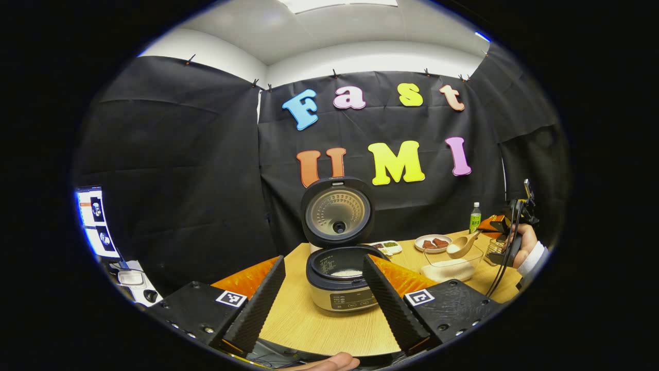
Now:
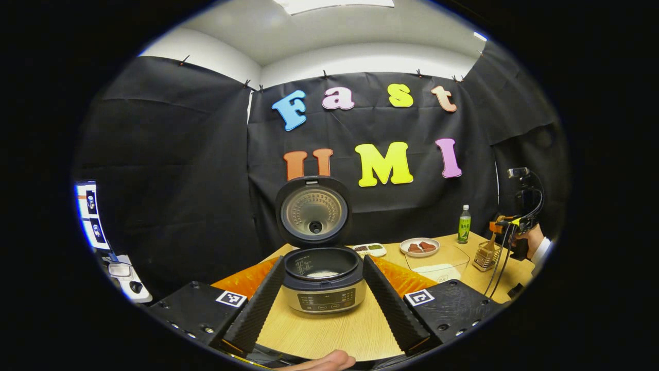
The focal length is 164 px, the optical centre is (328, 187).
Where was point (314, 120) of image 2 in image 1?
[326, 119]
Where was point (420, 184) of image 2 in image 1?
[431, 181]
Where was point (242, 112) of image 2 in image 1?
[251, 112]
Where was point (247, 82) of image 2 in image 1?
[255, 81]
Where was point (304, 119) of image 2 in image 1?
[316, 118]
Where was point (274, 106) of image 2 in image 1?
[284, 105]
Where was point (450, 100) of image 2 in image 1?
[458, 99]
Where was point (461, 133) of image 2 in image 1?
[469, 131]
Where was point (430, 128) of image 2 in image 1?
[440, 126]
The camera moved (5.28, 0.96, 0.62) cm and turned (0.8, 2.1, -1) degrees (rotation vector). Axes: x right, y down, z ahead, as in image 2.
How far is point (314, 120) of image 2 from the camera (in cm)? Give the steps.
Same point in image 1: (326, 119)
Lens distortion: too large to triangulate
Depth ≈ 105.0 cm
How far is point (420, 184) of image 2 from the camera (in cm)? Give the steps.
Same point in image 1: (431, 181)
Lens distortion: too large to triangulate
Depth ≈ 92.5 cm
